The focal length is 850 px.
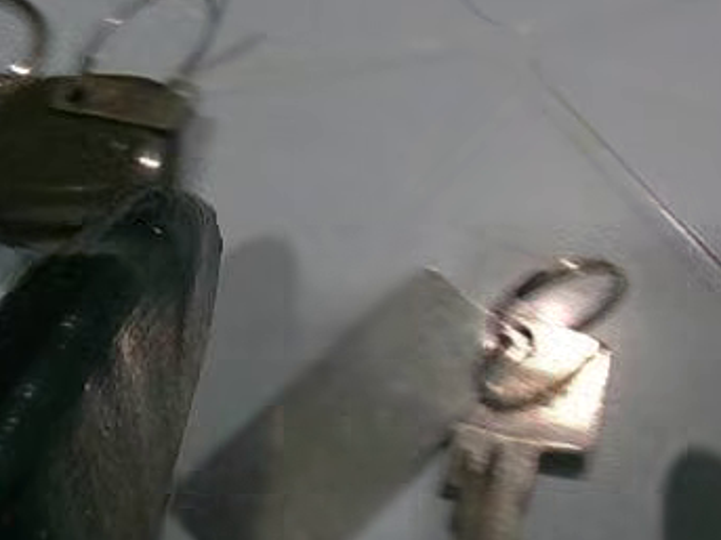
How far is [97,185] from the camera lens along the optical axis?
12.4cm

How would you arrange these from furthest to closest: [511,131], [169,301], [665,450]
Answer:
[511,131] → [665,450] → [169,301]

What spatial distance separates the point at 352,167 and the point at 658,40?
70 mm

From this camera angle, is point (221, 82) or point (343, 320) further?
point (221, 82)

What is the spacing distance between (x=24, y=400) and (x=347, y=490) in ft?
0.172

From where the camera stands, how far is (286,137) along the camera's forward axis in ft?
0.467

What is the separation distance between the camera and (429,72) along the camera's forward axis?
0.154m

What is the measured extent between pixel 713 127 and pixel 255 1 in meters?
0.090

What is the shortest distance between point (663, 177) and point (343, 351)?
63 mm

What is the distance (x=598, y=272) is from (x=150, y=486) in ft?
0.233

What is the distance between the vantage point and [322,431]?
4.40 inches

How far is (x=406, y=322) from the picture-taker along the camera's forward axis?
0.121 m

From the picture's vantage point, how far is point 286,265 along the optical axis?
4.98 inches

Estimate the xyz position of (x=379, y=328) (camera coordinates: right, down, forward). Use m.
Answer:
(0.003, 0.008, 0.121)

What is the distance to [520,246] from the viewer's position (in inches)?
5.10

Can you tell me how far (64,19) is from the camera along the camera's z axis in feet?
0.519

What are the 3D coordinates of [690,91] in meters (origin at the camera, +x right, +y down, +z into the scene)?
(0.062, -0.033, 0.152)

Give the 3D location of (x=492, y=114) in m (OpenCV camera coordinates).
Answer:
(0.023, -0.028, 0.148)

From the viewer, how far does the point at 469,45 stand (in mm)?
159

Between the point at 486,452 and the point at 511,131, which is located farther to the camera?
the point at 511,131

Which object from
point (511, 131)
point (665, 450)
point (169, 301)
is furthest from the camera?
point (511, 131)

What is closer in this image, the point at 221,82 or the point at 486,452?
the point at 486,452
